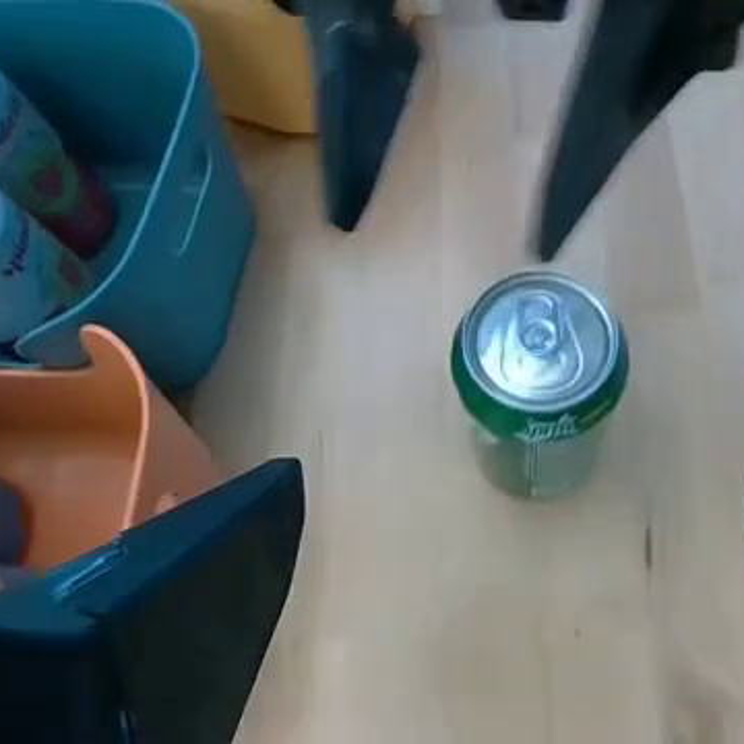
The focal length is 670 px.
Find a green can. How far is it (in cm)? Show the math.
Pixel: (540, 360)
Edge pixels: (466, 407), (626, 358)
Span in the image = sqrt((626 - 466)^2 + (407 - 358)^2) = 167 px
Real span ≈ 5.9 cm
Distance = focal length * real span / span in the image = 670 * 5.9 / 167 = 23.7 cm
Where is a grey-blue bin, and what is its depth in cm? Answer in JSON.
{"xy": [100, 58], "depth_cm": 36.0}
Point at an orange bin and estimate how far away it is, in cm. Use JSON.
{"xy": [77, 432], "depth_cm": 35.2}
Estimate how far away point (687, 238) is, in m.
0.38
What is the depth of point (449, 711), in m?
0.30
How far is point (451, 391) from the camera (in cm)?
35.7
